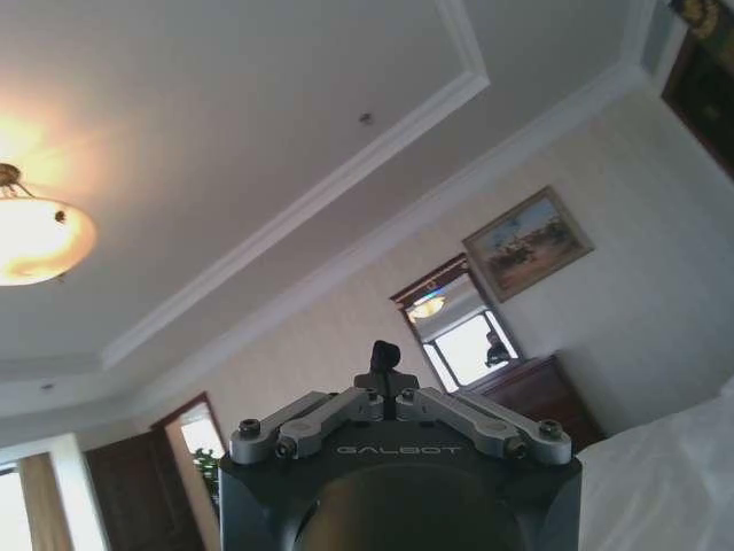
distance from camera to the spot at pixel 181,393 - 481 cm
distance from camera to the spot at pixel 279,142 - 257 cm
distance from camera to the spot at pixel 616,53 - 317 cm
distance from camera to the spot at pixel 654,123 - 324 cm
